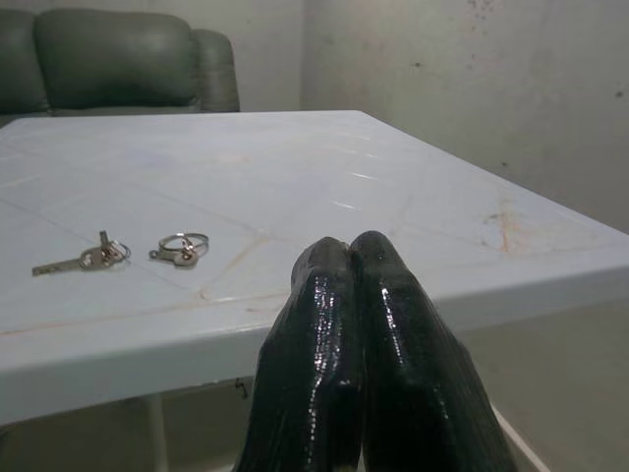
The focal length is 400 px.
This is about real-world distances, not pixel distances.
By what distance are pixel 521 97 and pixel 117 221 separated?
31.91 inches

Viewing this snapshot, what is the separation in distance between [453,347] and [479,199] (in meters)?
0.483

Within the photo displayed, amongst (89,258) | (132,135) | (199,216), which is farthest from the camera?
(132,135)

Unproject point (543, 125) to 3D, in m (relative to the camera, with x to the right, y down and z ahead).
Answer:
(0.458, -0.223, 0.795)

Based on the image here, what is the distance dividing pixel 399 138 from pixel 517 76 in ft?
0.953

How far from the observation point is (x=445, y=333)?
6.6 centimetres

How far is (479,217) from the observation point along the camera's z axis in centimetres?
45.2

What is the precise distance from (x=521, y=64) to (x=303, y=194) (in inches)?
24.85

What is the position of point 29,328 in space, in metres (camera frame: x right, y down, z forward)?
(-0.178, 0.057, 0.246)

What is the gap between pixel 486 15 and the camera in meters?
0.870

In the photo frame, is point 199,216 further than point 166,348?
Yes

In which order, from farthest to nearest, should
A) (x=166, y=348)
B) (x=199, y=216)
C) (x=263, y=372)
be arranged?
1. (x=199, y=216)
2. (x=166, y=348)
3. (x=263, y=372)

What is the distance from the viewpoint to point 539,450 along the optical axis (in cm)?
86.5

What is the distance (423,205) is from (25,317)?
1.295 ft

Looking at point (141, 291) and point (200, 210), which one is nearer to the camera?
point (141, 291)

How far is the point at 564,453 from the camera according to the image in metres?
0.815

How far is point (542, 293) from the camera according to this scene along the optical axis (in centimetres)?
34.1

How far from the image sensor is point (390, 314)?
66 millimetres

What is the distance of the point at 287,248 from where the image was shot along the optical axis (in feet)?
1.174

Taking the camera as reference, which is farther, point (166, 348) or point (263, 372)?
point (166, 348)

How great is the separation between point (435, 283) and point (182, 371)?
20.1 cm

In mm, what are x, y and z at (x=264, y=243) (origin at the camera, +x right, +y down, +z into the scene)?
(-46, 7, 363)

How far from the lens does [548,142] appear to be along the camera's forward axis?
31.10 inches
